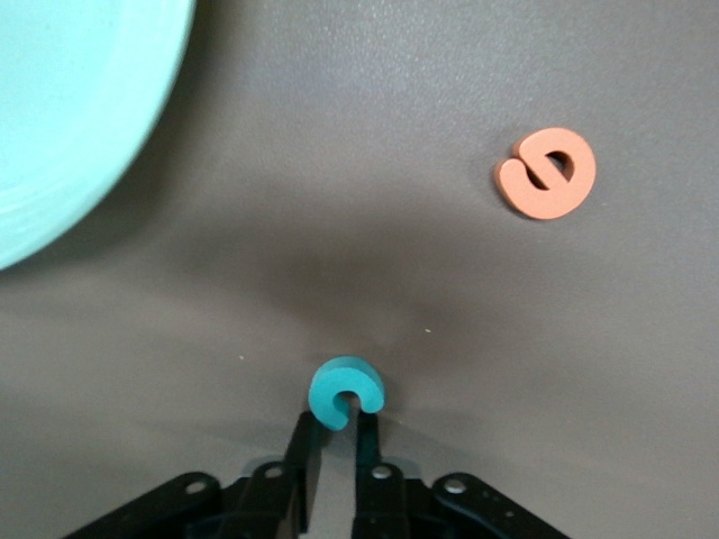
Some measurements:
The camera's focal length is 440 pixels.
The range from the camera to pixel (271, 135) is 128mm.
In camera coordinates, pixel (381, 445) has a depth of 157mm.
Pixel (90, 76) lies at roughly 121mm from the camera.
